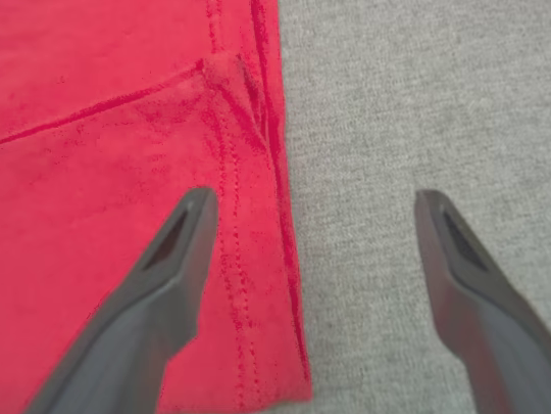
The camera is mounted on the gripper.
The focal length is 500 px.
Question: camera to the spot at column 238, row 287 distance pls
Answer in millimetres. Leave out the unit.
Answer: 143

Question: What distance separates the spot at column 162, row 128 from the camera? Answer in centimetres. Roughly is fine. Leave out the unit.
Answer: 17

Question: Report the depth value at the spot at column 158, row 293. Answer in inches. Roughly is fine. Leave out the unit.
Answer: 3

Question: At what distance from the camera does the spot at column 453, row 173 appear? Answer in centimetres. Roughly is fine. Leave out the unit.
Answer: 15

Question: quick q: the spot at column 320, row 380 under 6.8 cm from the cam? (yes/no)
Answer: No.

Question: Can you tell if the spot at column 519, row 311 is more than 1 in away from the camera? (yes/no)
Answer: Yes.

